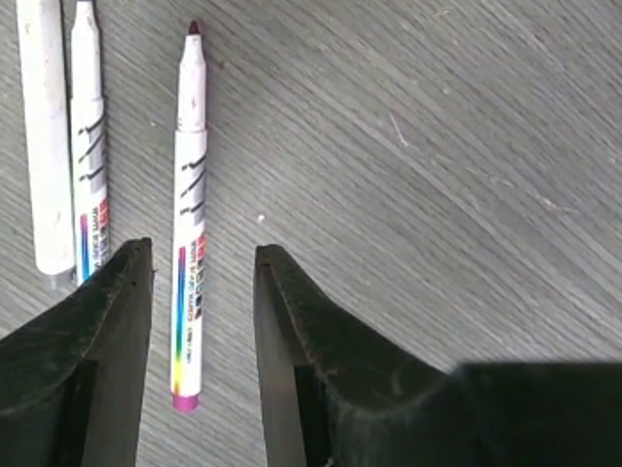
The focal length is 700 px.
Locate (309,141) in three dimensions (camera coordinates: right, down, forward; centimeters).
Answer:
(-0.1, -3.0, 22.9)

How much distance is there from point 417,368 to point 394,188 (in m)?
0.160

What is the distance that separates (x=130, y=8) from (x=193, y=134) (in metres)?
0.043

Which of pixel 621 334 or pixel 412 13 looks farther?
pixel 621 334

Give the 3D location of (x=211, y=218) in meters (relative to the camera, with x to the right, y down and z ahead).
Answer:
(-0.033, -0.005, 0.232)

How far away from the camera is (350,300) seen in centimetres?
25.3

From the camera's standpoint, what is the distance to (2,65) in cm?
20.0

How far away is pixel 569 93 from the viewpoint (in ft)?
0.791

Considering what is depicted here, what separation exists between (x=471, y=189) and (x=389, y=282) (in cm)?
4.2

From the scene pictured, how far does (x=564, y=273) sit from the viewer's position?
266mm

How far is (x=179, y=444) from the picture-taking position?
0.854 feet

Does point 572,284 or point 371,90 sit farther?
point 572,284

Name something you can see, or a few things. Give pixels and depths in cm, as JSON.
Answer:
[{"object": "pink-ended marker", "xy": [188, 221], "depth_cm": 22.0}]

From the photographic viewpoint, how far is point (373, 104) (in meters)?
0.229

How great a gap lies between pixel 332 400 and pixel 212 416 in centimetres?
20.1

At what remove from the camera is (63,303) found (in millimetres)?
103

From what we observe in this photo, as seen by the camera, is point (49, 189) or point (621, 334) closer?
point (49, 189)

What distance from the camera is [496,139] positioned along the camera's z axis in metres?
0.242
